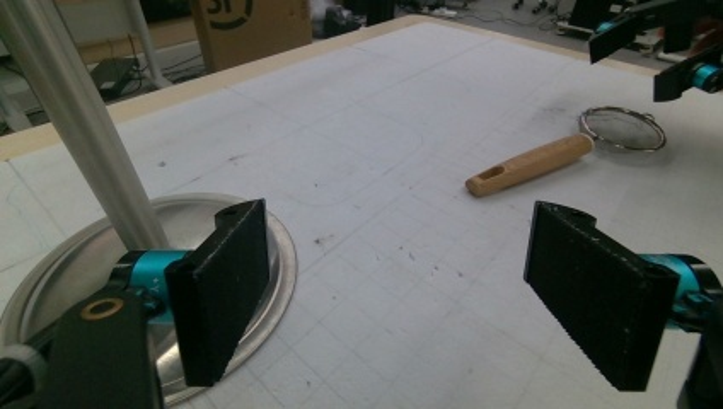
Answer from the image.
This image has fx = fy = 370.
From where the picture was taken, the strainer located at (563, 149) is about 29.5 cm away.
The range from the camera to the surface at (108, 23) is 178.4 cm.
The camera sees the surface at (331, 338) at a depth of 18.7 cm.
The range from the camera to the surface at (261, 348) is 18.2 cm.
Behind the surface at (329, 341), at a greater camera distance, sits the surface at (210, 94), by 21.2 cm.
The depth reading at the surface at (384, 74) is 45.4 cm.
